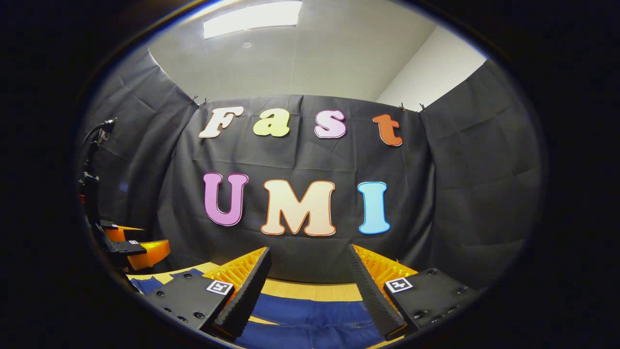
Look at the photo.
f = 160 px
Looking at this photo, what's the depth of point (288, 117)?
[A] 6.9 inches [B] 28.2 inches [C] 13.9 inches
[B]
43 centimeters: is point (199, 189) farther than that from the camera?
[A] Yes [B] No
[A]
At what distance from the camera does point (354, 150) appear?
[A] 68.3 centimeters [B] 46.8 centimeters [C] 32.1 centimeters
[A]
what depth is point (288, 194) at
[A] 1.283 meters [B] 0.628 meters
[B]
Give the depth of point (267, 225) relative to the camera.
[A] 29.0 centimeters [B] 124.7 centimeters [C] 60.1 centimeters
[C]
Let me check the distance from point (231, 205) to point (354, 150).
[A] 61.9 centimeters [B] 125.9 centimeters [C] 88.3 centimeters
[A]
